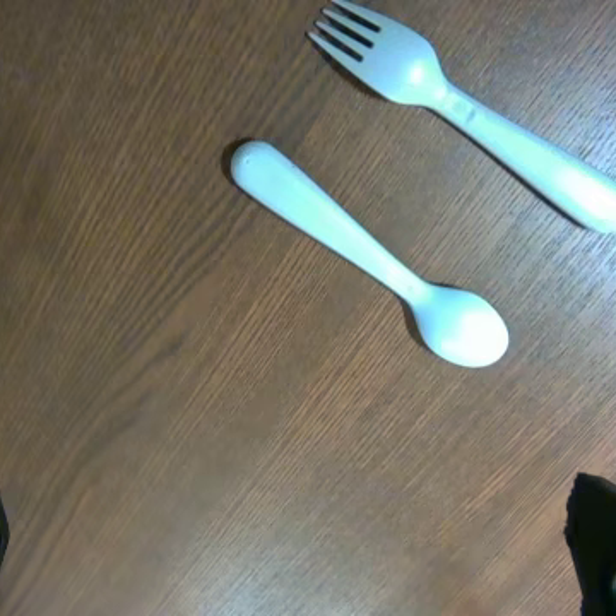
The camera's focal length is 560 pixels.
<question>from the fingertips, is the white utensil @ (461,325) under 0.085 metres away
Answer in JSON.</question>
<answer>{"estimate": false}</answer>
<question>In the camera's picture, would you move the gripper up or down to point at the fork? Answer in JSON.</question>
<answer>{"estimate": "up"}</answer>
<question>To get my fingers lined up with the fork, which way and how far do I move sideways? I need it in meters. Answer in JSON. Positive means right.</question>
<answer>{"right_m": 0.045}</answer>
<question>depth of the fork
I need it in meters. Answer in JSON.</question>
<answer>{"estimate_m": 0.217}</answer>
